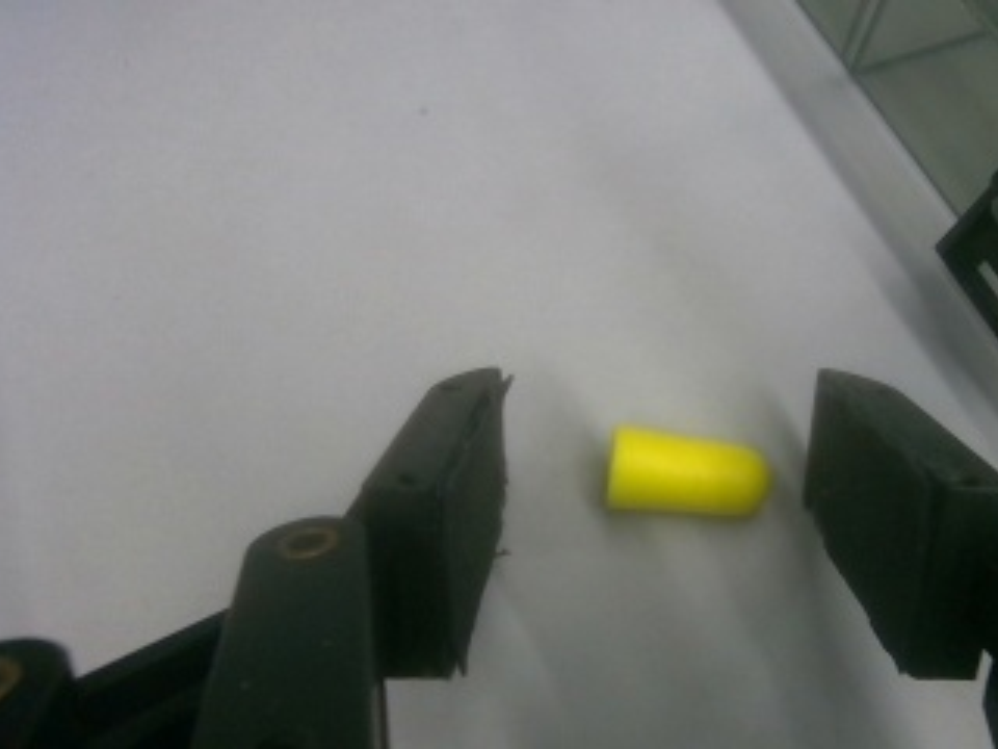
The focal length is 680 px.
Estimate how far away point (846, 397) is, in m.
0.08
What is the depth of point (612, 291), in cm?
12.3
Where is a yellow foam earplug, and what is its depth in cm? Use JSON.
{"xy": [675, 475], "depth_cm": 10.0}
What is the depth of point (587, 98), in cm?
14.0
